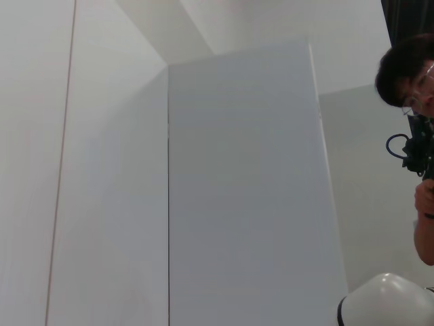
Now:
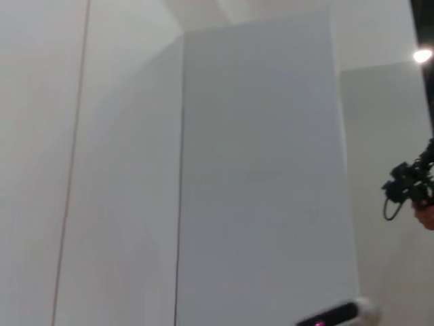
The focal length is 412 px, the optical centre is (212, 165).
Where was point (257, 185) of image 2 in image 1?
[246, 211]
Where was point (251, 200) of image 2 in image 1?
[242, 227]
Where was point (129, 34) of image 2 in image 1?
[113, 70]
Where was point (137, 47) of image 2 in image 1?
[122, 81]
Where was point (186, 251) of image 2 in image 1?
[179, 282]
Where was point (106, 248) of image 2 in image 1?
[96, 285]
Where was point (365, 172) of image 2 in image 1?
[354, 192]
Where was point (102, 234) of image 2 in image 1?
[91, 271]
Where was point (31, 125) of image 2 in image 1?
[17, 165]
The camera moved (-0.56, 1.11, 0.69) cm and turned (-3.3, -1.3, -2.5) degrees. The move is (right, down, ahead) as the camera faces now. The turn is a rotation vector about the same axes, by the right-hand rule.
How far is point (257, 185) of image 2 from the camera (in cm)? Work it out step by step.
In image 1: (246, 211)
Lens distortion: small
Without the rotation = (246, 211) rotated by (3.3, 1.3, 2.5) degrees = (254, 189)
Disparity in y = 189 − 185 = 4 px, too small to triangulate
Depth ≈ 94.6 cm
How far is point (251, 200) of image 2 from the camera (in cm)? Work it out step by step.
In image 1: (242, 227)
Lens distortion: small
Without the rotation = (242, 227) rotated by (3.3, 1.3, 2.5) degrees = (249, 204)
Disparity in y = 204 − 200 = 4 px, too small to triangulate
Depth ≈ 93.8 cm
